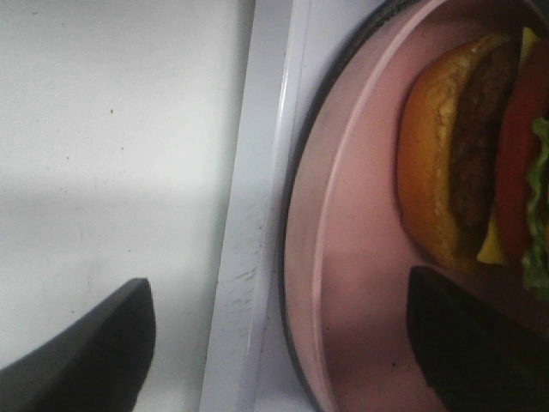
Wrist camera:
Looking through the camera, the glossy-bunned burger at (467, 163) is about 16.6 cm away.
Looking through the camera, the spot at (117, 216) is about 18.2 cm away.
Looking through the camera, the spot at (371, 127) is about 18.5 cm away.
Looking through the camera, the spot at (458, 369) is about 9.1 cm away.
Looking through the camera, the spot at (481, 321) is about 8.7 cm away.
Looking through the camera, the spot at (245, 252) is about 17.1 cm away.
